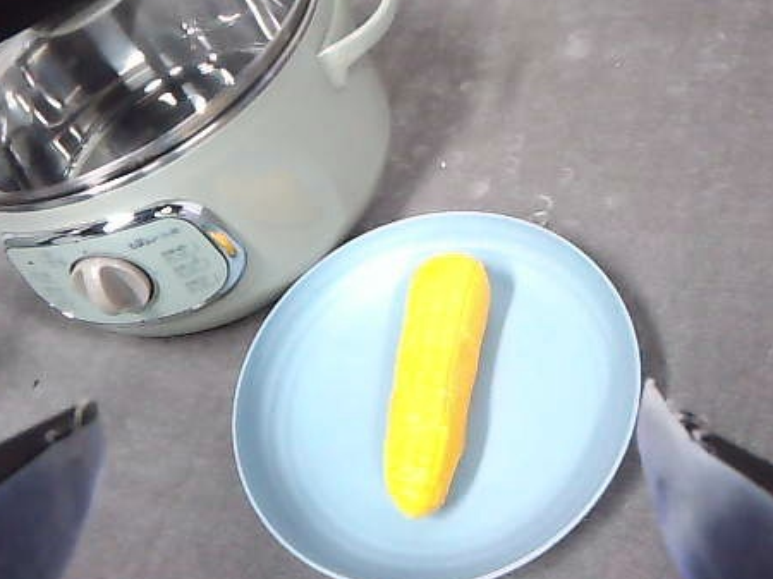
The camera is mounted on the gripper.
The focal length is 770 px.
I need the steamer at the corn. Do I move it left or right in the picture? right
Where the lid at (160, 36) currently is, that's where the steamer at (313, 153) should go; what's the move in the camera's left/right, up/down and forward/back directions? left: 4.4 inches, up: 3.8 inches, forward: 4.7 inches
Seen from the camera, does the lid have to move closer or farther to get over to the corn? closer
